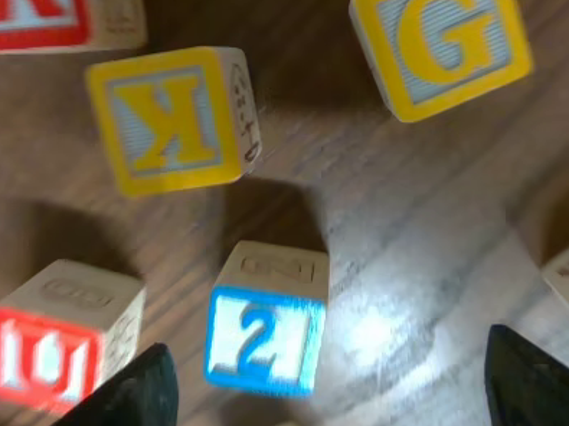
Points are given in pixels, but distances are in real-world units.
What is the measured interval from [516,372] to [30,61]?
145 millimetres

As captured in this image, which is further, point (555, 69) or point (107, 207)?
point (107, 207)

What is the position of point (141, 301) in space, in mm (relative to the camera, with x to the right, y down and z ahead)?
(-46, 29, 157)

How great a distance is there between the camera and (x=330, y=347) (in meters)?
0.156

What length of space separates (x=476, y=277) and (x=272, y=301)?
67 mm

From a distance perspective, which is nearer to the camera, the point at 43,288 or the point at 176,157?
the point at 176,157

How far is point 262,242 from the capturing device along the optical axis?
14.7cm

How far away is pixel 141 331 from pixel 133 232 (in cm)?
3.6

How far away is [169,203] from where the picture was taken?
146 millimetres

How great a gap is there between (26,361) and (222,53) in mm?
99

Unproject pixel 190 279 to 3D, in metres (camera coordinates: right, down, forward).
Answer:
(-0.030, 0.022, 0.154)

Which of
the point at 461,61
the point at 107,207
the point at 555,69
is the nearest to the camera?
the point at 461,61

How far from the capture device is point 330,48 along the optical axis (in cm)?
12.7

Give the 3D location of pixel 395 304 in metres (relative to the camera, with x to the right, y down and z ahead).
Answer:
(0.036, 0.029, 0.148)

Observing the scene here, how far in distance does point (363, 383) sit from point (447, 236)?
0.059 m

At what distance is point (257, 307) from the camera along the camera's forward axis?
0.119 meters

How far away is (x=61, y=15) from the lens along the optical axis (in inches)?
4.01

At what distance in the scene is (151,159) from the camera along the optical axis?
4.30 inches

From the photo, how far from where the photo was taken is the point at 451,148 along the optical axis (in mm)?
131

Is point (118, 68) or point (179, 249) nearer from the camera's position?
point (118, 68)

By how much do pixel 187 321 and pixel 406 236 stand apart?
77 mm

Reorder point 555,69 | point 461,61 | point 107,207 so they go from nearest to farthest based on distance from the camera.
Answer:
point 461,61, point 555,69, point 107,207

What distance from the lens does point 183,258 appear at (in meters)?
0.151
